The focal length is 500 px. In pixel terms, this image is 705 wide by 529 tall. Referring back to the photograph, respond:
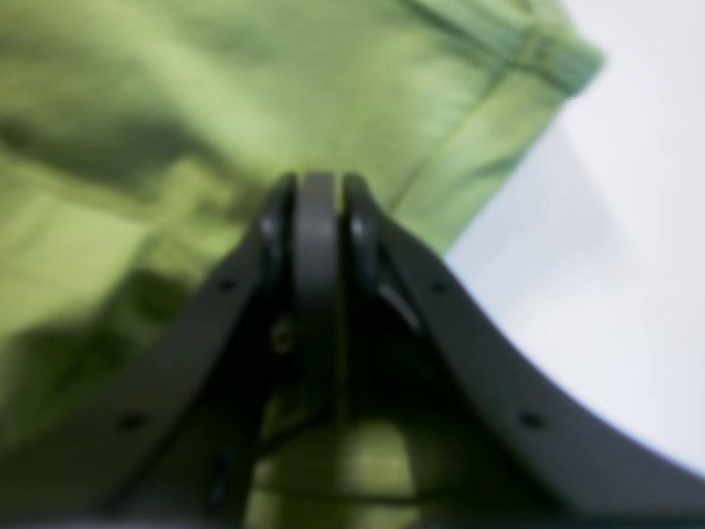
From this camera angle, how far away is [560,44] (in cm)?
12.5

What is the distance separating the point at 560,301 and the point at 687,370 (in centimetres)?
4.0

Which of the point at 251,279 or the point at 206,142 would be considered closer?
the point at 251,279

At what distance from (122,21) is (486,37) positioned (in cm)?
9.4

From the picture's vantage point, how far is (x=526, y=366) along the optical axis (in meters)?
0.068

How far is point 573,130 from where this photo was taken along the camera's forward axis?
14.8 centimetres

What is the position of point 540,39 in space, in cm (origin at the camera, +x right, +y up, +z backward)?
(4.7, 5.6, -12.5)

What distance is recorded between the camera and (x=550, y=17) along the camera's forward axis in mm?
127

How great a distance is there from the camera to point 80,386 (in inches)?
4.67

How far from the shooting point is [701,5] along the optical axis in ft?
0.511

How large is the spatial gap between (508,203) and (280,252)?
0.076 metres

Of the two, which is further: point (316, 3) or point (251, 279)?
point (316, 3)

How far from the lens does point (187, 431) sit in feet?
0.196

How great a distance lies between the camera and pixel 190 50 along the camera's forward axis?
12.7 centimetres

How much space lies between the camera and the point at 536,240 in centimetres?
14.3

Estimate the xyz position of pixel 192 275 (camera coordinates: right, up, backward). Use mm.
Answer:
(-39, -2, -121)

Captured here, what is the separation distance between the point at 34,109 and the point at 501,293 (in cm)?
13.2

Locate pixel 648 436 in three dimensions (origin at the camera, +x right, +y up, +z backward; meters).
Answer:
(0.080, -0.046, -0.140)

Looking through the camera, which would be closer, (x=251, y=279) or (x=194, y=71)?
(x=251, y=279)

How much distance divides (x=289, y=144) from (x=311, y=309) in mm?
54
